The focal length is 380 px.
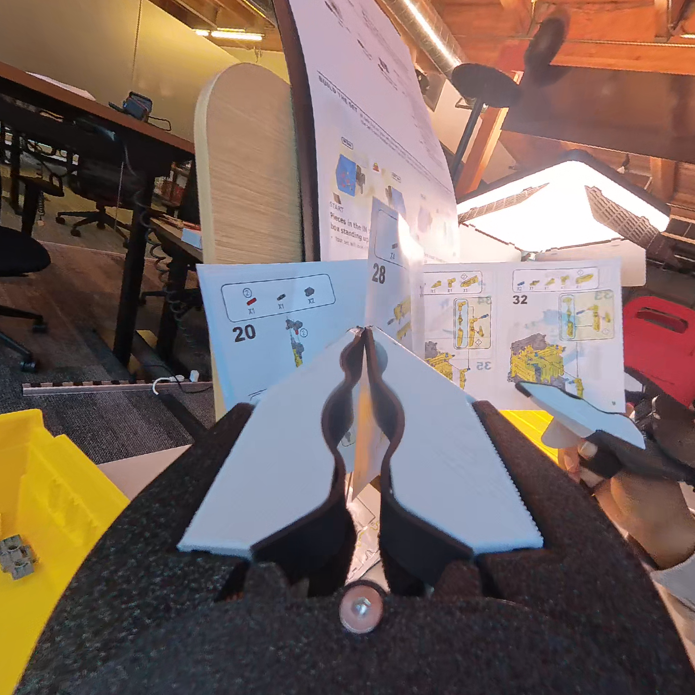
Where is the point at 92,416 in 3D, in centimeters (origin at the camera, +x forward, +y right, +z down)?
(148.2, -94.8, 27.1)

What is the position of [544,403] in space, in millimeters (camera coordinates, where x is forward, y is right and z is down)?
(280, 155, 44)

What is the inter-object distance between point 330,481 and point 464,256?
27.51 inches

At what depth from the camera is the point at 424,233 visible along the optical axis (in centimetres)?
38.0

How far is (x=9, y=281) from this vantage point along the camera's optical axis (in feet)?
7.515

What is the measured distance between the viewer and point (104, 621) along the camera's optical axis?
5.4 centimetres

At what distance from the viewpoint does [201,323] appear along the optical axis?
100.03 inches

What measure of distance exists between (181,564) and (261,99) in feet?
0.741

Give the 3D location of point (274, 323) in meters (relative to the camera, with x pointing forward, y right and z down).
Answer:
(0.209, -0.038, -0.012)

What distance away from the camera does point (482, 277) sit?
0.282 m

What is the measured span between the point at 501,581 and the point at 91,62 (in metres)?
3.813

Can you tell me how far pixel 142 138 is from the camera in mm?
1326

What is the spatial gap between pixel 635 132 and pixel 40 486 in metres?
4.562

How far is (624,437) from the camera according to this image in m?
0.267

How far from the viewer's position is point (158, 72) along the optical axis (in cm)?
310.8

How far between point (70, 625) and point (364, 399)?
0.523ft

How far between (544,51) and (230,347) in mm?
4679

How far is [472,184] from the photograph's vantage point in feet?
14.078
